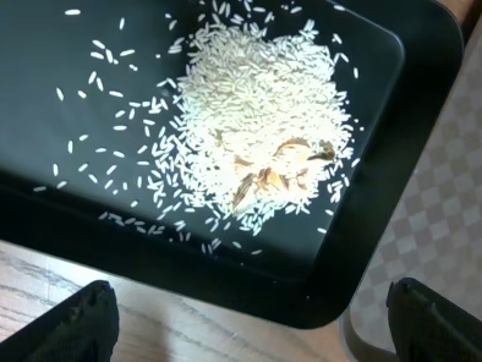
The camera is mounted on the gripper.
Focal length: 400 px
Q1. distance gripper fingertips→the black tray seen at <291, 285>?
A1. Roughly 16.5 centimeters

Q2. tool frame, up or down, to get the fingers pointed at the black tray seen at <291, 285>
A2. Down

